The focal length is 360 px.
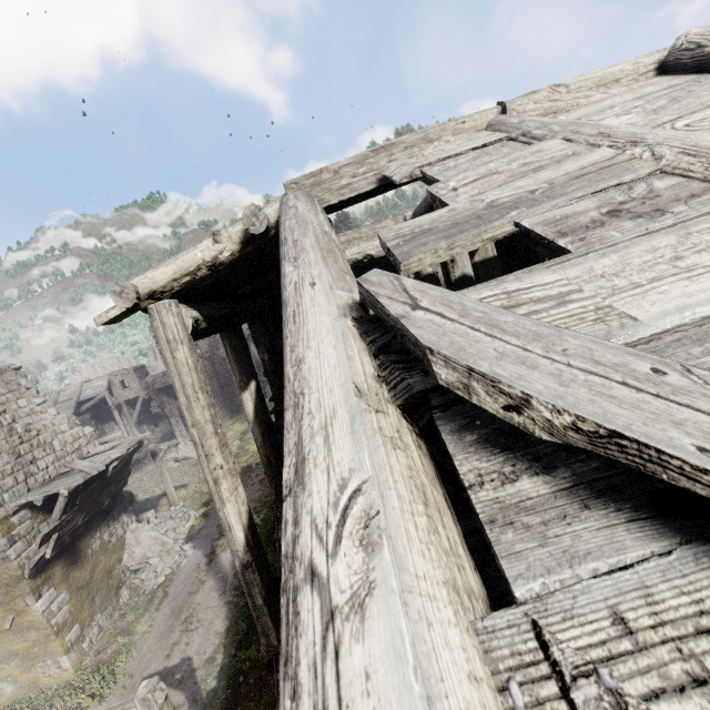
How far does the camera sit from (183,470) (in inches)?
1038

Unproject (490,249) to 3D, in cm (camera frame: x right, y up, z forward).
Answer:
(421, 328, 1099)

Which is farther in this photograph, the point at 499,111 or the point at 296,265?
the point at 499,111

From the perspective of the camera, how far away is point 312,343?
5.33ft

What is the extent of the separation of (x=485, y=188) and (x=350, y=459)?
257 cm

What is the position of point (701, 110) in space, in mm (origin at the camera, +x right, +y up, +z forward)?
(2586, 1825, 2648)

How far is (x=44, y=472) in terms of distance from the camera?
13727mm

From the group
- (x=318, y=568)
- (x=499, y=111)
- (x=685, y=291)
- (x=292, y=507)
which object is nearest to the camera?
(x=318, y=568)

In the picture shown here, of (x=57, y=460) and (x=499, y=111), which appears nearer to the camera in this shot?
(x=499, y=111)

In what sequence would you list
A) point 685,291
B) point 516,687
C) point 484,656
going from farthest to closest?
point 685,291
point 484,656
point 516,687

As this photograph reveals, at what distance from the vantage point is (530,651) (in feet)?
2.33

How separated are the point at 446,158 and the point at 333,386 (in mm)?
3300

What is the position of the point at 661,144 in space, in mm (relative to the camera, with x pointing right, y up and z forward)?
(1980, 1357, 2291)

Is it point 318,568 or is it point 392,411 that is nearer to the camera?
point 318,568

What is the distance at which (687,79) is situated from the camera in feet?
11.7

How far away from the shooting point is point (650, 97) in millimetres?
3451

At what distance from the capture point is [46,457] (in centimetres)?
1398

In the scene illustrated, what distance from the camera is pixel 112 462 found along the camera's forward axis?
14.7 m

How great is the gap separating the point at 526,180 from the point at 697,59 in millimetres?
2964

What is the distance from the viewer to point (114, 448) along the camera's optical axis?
1568 centimetres

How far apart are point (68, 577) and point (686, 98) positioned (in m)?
19.8

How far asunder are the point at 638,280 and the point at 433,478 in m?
1.23

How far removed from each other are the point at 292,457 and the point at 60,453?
18.4m
